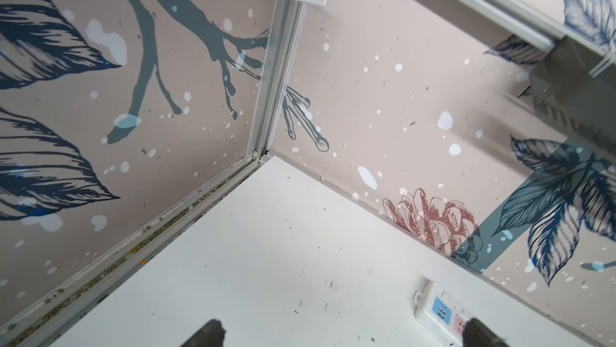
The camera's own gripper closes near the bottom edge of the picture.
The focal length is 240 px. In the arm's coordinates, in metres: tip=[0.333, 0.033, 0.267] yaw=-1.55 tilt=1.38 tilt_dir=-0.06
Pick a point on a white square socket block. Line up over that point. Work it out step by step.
White square socket block: at (442, 314)
Spot straight below the gripper: below the picture
Offset right in the picture: about 0.289 m
Offset up in the picture: about 0.162 m
Picture right, in the arm's axes = (cos(yaw), sin(yaw)) = (cos(-1.55), sin(-1.55)) = (0.021, -1.000)
Picture up, in the arm's axes = (-sin(yaw), cos(yaw)) = (1.000, 0.021)
Move = offset right * picture right + offset up * picture up = 0.289 * (0.021, -1.000) + 0.162 * (1.000, 0.021) = (0.168, -0.286) m
New position = tip + move = (0.333, 0.033) + (0.168, -0.286) = (0.501, -0.253) m
Length of the move = sqrt(0.168^2 + (-0.286)^2) = 0.332 m
Lined up before moving (within 0.02 m)? 0.332 >= 0.02, so no
